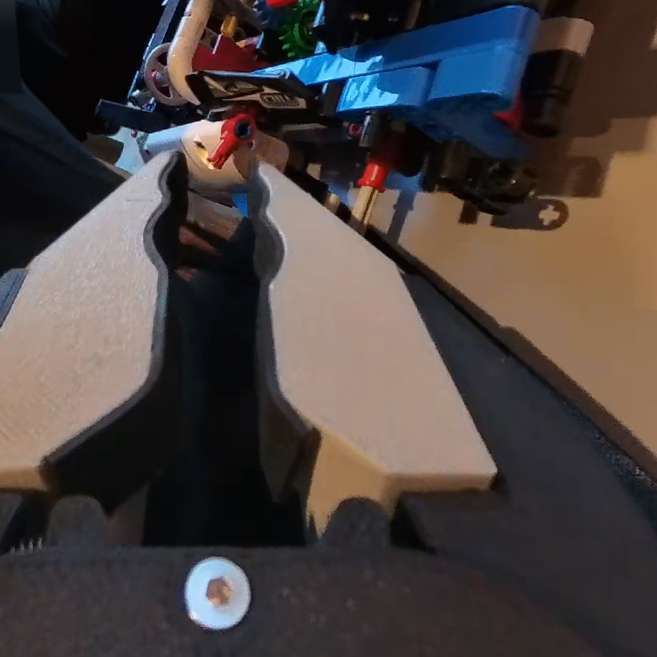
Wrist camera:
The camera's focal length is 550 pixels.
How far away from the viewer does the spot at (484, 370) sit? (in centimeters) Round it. Approximately 9 centimeters
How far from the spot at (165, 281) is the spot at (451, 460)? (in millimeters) Approximately 48 millimeters
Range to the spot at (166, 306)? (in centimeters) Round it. Approximately 8 centimeters
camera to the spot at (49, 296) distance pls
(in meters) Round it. Approximately 0.08 meters
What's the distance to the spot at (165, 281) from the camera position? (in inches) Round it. Approximately 3 inches
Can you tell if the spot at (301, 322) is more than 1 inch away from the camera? Yes
